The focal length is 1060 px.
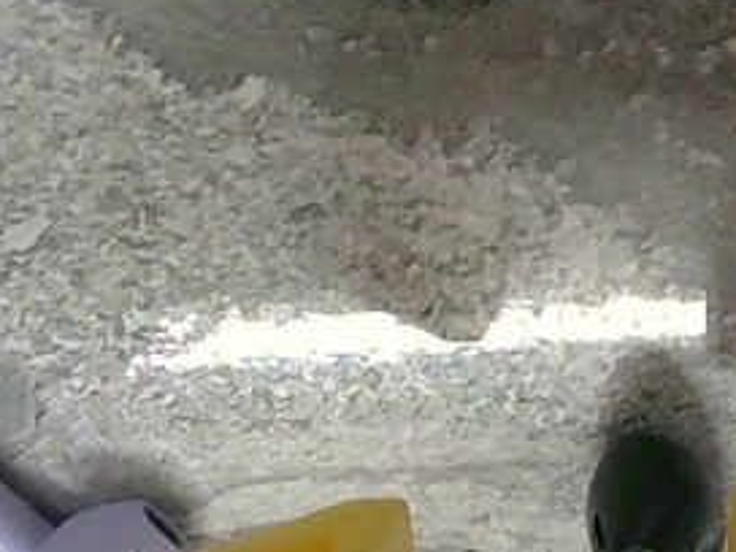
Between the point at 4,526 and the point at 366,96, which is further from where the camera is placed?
the point at 4,526

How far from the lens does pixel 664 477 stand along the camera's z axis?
0.348 feet

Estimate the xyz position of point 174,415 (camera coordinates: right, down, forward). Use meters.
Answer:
(-0.020, 0.015, 0.122)

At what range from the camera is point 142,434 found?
0.125 m

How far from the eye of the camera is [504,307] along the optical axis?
0.106 m

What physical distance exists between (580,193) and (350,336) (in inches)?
1.15

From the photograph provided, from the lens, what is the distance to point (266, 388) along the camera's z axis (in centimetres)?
11.8

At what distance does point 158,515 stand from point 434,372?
0.125 feet

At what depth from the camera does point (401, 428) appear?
117mm

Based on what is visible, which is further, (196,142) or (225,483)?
(225,483)

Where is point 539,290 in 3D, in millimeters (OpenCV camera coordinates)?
(17, 1, 104)

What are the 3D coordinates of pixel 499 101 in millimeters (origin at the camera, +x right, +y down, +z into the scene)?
(12, -16, 94)

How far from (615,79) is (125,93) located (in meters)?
0.046

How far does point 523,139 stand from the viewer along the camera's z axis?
3.77 inches

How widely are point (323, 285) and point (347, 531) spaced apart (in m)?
0.029

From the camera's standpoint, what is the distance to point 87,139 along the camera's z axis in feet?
0.348

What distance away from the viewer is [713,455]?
0.110 m

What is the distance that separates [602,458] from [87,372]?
56mm

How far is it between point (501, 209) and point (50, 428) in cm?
5.9

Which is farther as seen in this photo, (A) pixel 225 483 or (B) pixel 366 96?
(A) pixel 225 483

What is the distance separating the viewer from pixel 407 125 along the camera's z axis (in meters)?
0.098
